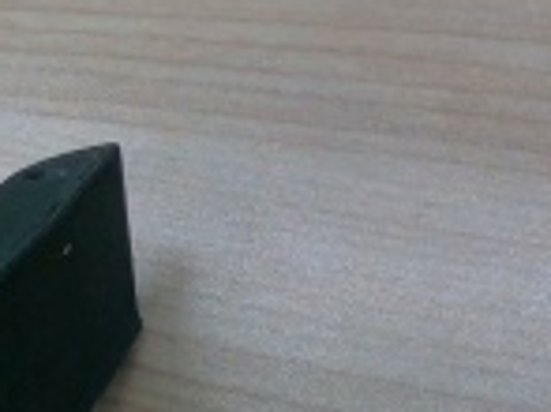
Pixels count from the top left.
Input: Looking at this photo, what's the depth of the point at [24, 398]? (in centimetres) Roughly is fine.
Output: 7 cm.
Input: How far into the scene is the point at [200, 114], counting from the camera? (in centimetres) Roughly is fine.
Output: 12 cm.
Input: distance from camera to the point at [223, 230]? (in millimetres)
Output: 111 mm.
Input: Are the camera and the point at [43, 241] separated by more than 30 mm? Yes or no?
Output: Yes.
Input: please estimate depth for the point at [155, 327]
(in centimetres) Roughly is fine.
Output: 11 cm.
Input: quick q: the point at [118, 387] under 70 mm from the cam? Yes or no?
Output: No.
